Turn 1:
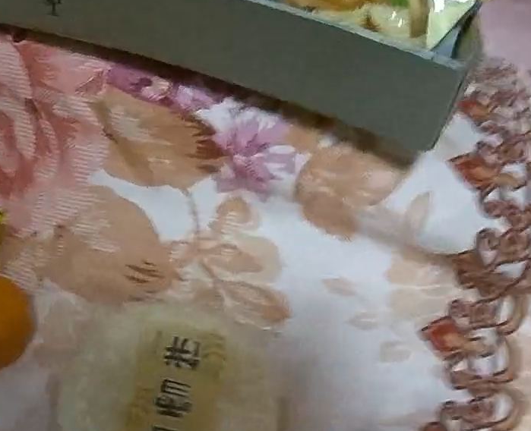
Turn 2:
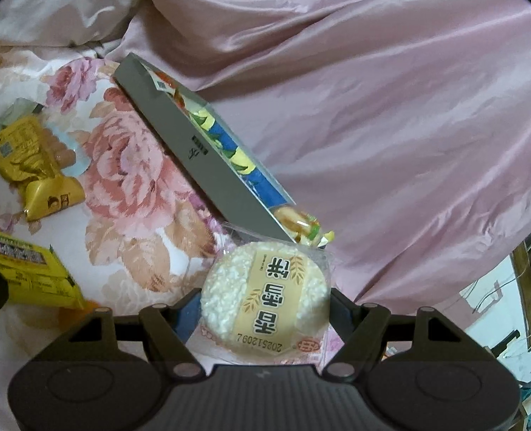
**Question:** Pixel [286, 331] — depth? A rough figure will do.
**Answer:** roughly 12 centimeters

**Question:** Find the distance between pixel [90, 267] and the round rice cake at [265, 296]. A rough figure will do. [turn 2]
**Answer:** roughly 15 centimeters

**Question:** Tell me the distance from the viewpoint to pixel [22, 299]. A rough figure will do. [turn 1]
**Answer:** roughly 19 centimeters

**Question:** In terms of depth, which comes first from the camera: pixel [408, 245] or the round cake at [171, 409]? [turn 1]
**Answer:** the round cake at [171, 409]

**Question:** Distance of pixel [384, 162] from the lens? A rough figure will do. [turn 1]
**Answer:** roughly 22 centimeters

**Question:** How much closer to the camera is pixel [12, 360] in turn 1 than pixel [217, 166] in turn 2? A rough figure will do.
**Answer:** 5 centimeters

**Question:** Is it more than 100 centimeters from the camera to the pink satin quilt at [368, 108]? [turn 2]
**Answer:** no

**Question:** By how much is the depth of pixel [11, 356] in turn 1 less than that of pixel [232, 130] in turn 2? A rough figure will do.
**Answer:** 35 centimeters

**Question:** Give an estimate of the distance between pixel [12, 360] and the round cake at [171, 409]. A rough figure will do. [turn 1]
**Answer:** roughly 7 centimeters

